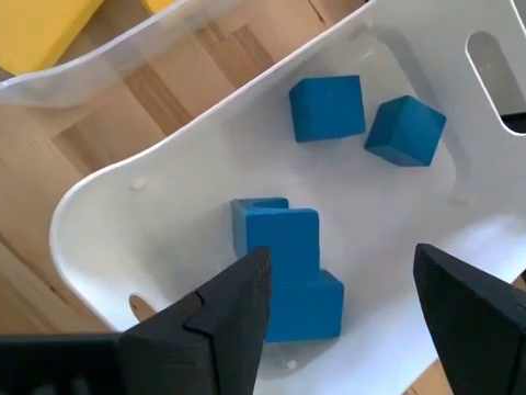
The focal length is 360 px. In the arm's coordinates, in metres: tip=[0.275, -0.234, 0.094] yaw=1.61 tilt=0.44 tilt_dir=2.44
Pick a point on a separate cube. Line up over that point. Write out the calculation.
Separate cube: at (408, 125)
Where the gripper would land: (305, 236)
Offset right in the image ~ 0.063 m
Offset up in the image ~ 0.055 m
Image right, in the arm's axes = (cos(yaw), sin(yaw)) = (cos(1.61), sin(1.61)) = (-0.039, 0.999)
Image up, in the arm's axes = (-sin(yaw), cos(yaw)) = (-0.999, -0.039)
Move = offset right * image right + offset up * image up = 0.063 * (-0.039, 0.999) + 0.055 * (-0.999, -0.039) = (-0.057, 0.061) m
Target = tip + move = (0.275, -0.234) + (-0.057, 0.061) = (0.218, -0.173) m
Length of the move = sqrt((-0.057)**2 + 0.061**2) = 0.083 m
Already lined up (within 0.02 m)? 0.083 >= 0.02, so no
